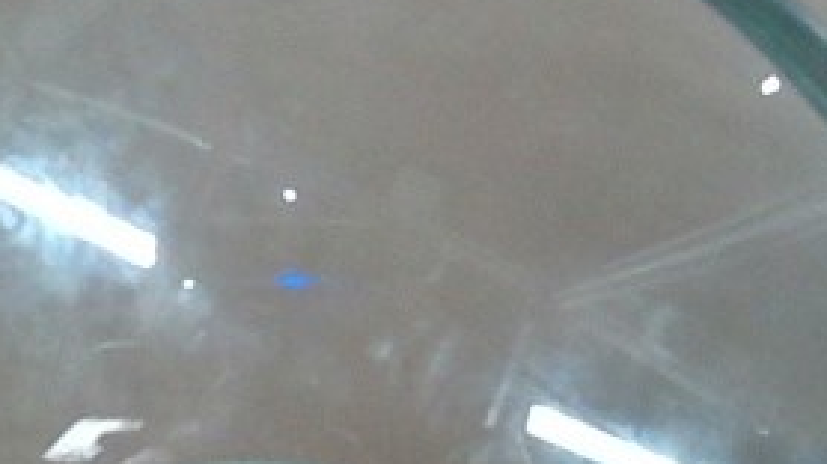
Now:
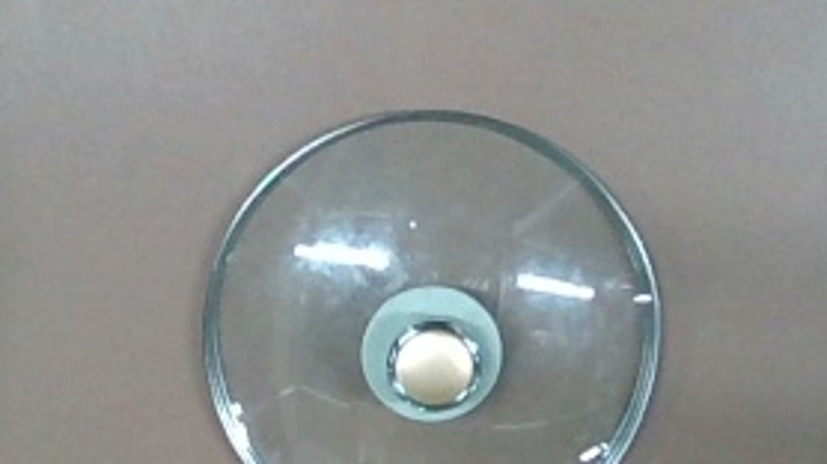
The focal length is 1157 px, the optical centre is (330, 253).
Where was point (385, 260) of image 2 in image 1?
[127, 263]
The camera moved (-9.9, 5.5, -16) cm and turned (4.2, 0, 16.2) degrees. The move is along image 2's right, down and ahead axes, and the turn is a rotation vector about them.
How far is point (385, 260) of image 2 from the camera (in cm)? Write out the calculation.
In image 1: (127, 263)
Lens distortion: small
With the camera's turn undone = (127, 263) rotated by (-4.2, 0, -16.2) degrees = (149, 404)
Disparity in x = 149 - 385 = -236 px
Pixels from centre = 149 - 330 = -181 px
Depth = (focal length * move right - pixels from centre * move ahead) / disparity = (1157 * (-9.9) - (-181) * (-16)) / (-236) = (-11454.3 - 2896) / (-236) = -14350.3 / (-236) = 60.8 cm
